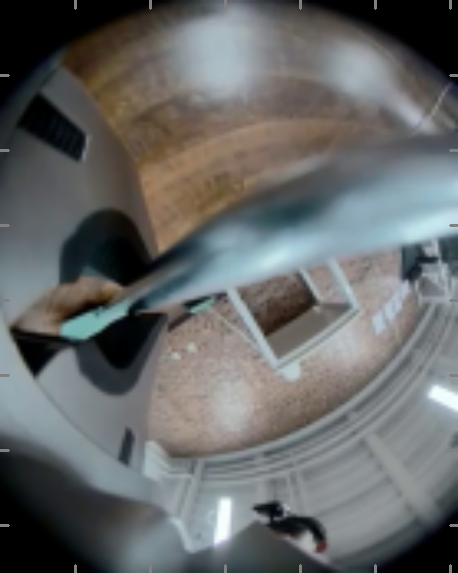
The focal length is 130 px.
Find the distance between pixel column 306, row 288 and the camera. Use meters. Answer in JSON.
{"estimate_m": 1.31}

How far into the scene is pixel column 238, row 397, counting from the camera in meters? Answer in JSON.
{"estimate_m": 1.40}

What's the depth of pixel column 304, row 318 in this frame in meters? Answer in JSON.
{"estimate_m": 1.16}

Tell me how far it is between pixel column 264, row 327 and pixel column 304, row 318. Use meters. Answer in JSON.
{"estimate_m": 0.41}

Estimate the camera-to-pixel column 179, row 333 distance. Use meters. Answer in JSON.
{"estimate_m": 1.44}

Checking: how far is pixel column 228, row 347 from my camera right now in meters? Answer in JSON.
{"estimate_m": 1.40}

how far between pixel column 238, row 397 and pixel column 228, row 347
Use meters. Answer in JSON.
{"estimate_m": 0.68}

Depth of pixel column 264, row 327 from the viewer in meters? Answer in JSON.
{"estimate_m": 1.36}

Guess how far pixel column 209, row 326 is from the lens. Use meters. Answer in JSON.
{"estimate_m": 1.41}

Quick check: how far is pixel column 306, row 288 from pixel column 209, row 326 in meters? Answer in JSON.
{"estimate_m": 1.10}

